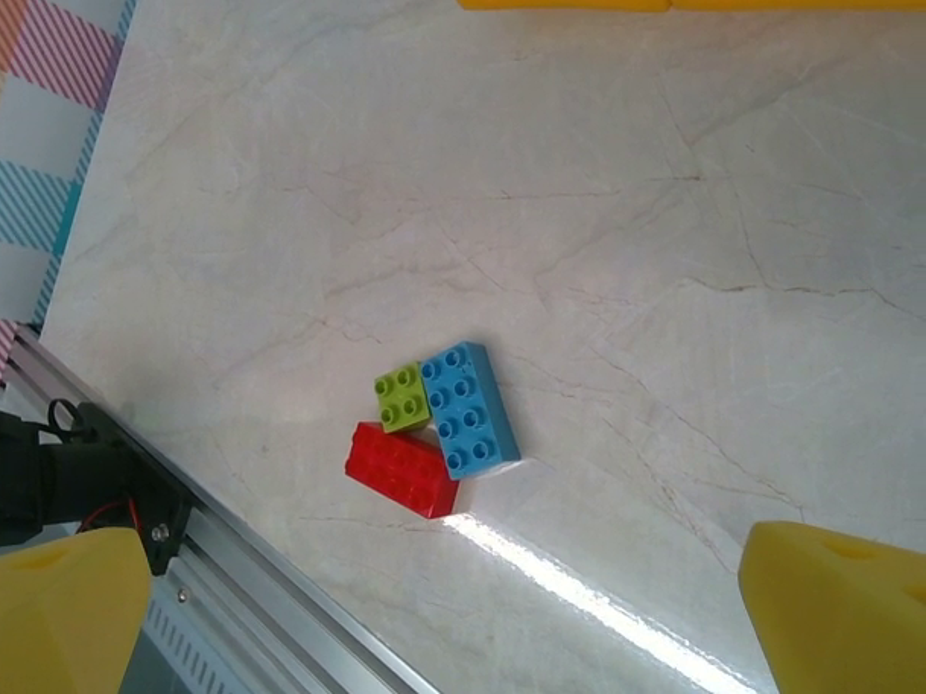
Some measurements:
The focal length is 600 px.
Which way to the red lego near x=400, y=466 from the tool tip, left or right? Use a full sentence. With the gripper as reference, the red lego near x=400, y=466 sits to the left.
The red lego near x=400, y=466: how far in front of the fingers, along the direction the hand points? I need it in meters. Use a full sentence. Looking down the gripper's axis, the fingertips are behind the red lego near x=400, y=466 by 0.185 m.
